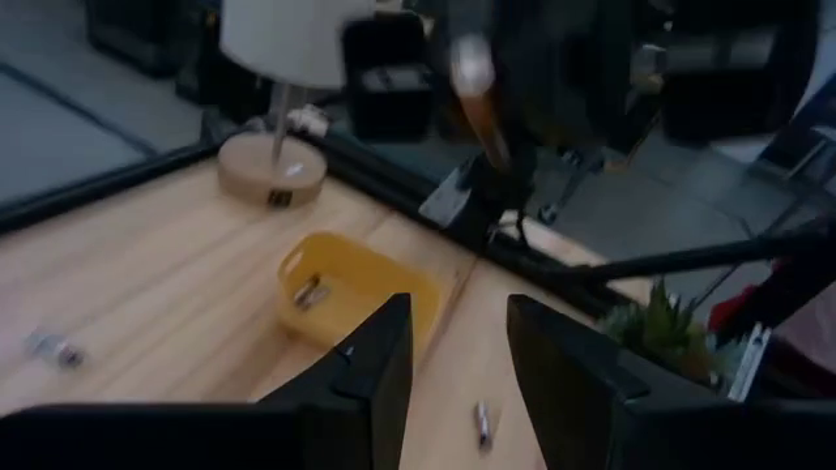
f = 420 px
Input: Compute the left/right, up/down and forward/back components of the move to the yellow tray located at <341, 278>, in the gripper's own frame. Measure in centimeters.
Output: left 10 centimeters; down 15 centimeters; forward 33 centimeters
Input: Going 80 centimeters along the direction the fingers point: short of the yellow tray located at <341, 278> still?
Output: no
